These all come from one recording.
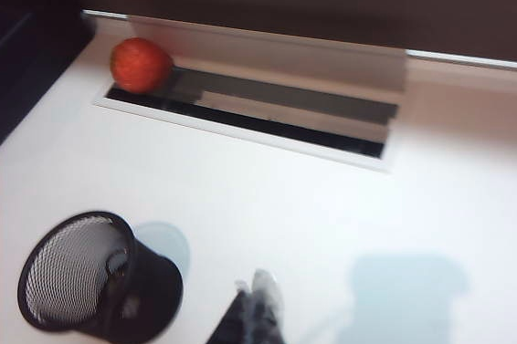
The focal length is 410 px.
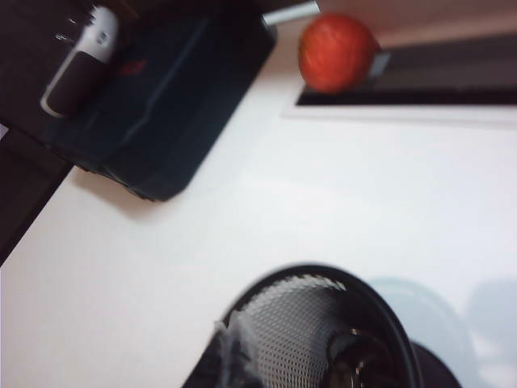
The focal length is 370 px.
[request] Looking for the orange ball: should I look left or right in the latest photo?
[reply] Right
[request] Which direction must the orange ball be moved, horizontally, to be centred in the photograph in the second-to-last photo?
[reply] Right
